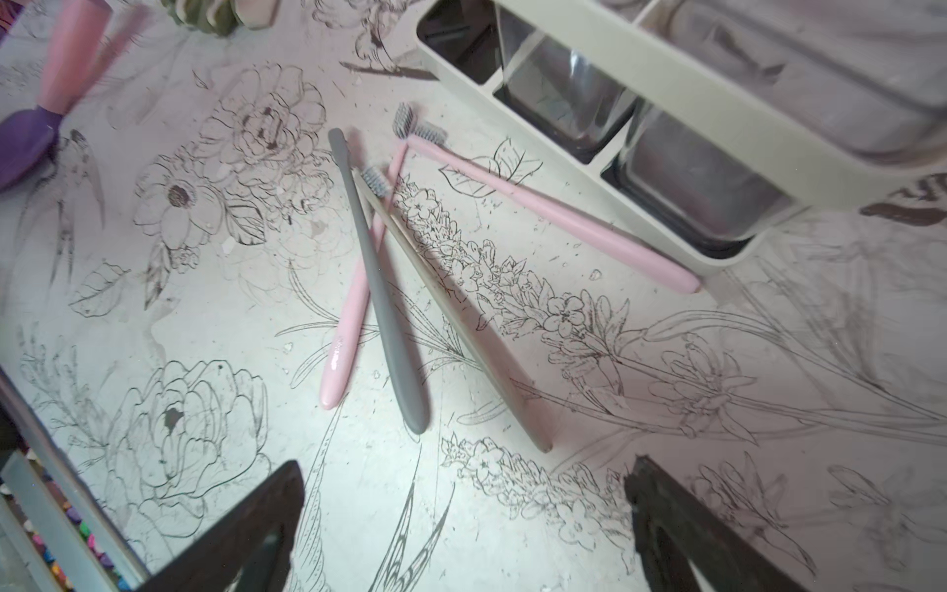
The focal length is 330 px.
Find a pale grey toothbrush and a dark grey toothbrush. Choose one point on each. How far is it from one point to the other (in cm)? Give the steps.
Pale grey toothbrush: pixel (373, 183), depth ≈ 20.3 cm
Dark grey toothbrush: pixel (406, 383), depth ≈ 18.6 cm
Difference across the image ≈ 11.1 cm
Depth difference = 20.3 - 18.6 = 1.7 cm
Total distance = √(difference across the image² + depth difference²) = √(11.1² + 1.7²) = 11.2 cm
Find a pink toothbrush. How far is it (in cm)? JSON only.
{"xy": [425, 140], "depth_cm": 20.9}
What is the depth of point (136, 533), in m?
0.214
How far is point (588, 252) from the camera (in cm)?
18.6
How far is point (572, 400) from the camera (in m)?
0.175
